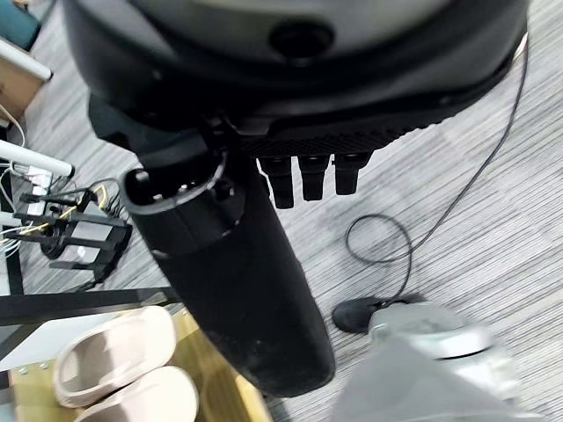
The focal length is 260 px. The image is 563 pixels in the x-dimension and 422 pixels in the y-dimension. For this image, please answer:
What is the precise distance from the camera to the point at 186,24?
0.134 feet

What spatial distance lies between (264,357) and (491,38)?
0.092m

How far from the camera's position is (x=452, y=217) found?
540 millimetres

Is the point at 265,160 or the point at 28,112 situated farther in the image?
the point at 28,112

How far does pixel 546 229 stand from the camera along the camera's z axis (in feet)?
1.569

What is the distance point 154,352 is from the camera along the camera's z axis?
36.0 centimetres

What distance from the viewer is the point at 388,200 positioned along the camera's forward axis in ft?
1.951

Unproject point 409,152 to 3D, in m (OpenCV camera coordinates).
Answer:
(0.289, -0.151, 0.597)

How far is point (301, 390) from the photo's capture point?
0.302 ft

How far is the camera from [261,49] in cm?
4.4

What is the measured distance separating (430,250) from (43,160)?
1.257 metres

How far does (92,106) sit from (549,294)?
2.196 feet

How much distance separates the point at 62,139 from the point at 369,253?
128.7 cm

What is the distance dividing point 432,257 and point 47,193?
4.357ft

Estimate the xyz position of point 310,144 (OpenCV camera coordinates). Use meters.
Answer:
(0.008, -0.020, 0.070)

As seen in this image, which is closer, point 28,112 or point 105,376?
point 105,376

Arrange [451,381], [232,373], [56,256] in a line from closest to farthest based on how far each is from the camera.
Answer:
[451,381], [232,373], [56,256]

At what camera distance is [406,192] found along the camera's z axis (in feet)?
1.913

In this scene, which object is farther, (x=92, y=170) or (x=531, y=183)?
(x=92, y=170)

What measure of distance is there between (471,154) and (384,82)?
2.060 ft

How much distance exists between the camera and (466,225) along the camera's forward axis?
52.7cm

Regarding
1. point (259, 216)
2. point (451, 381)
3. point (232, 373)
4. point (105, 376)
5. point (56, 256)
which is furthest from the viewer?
point (56, 256)

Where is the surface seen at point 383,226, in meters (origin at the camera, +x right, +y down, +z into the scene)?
(0.226, 0.015, 0.588)
